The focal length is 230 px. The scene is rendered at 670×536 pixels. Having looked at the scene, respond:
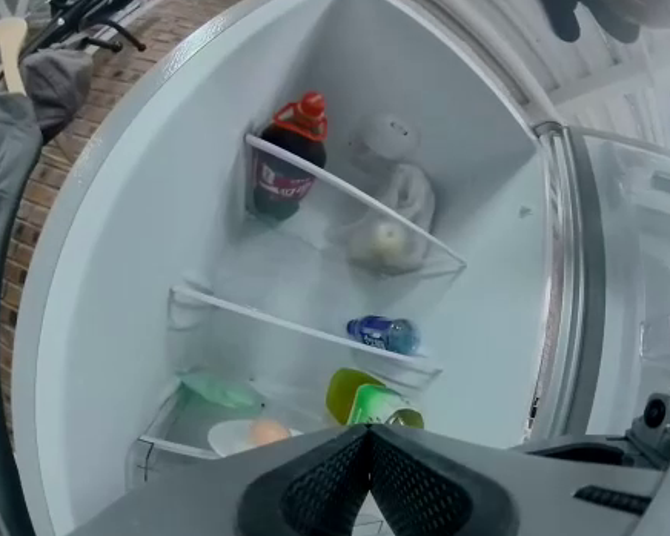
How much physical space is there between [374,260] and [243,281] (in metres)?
0.30

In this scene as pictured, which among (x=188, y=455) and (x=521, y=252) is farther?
(x=521, y=252)

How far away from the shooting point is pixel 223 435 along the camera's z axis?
0.765 ft

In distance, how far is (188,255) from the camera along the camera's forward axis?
0.842ft

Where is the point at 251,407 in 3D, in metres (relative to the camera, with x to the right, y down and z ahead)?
(-0.154, 0.237, 0.352)

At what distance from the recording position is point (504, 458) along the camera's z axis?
4.5 cm

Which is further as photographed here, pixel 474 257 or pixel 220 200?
pixel 474 257

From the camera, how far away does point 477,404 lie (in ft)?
0.84

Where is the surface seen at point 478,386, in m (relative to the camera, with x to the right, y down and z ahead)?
(0.210, 0.170, 0.269)

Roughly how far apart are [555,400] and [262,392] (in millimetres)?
525

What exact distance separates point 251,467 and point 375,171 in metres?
0.57

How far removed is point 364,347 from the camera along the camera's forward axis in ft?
0.94

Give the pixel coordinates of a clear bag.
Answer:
(391, 240)

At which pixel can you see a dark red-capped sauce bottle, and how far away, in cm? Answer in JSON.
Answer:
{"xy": [289, 171], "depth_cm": 33.1}

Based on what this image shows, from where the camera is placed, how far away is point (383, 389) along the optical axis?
0.35m

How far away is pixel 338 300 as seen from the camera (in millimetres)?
583

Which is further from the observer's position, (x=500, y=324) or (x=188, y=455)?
(x=500, y=324)

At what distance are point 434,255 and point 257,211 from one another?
15.35 inches

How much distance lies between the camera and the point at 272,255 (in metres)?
0.54
